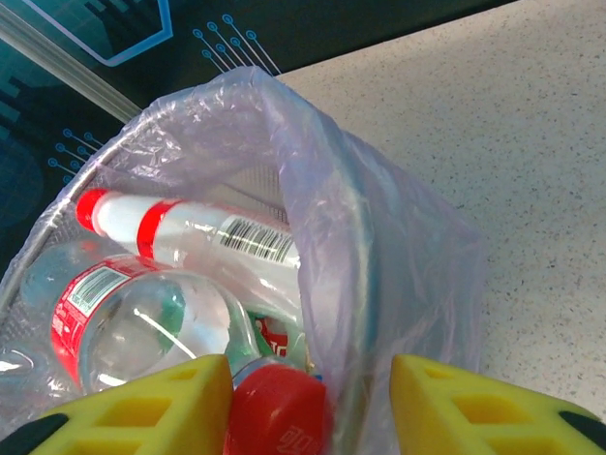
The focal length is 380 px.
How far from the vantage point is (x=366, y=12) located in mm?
539

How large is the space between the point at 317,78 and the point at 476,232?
0.38m

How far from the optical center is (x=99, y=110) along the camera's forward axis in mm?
864

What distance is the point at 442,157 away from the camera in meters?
0.43

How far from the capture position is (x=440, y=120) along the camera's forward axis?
1.493ft

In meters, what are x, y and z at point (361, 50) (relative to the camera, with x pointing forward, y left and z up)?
(0.589, -0.091, 0.274)

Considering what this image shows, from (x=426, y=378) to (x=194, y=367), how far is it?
49mm

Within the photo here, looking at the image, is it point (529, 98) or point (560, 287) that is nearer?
point (560, 287)

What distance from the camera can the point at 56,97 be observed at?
31.22 inches

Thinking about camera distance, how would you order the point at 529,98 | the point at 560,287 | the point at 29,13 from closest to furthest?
the point at 560,287 < the point at 529,98 < the point at 29,13

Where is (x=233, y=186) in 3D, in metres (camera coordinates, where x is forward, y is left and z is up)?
(0.283, 0.052, 0.031)

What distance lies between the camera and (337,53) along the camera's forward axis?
2.026 feet

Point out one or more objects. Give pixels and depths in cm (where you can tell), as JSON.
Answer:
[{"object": "pale-purple bag", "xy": [378, 238]}, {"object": "plastic bottles", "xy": [192, 234]}, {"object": "red cap", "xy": [279, 424], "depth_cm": 9.3}]

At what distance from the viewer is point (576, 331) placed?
299 millimetres

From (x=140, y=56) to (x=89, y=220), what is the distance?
627 millimetres

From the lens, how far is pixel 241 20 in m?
0.61

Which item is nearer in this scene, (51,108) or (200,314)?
(200,314)

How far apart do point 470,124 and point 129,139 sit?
36.2 centimetres
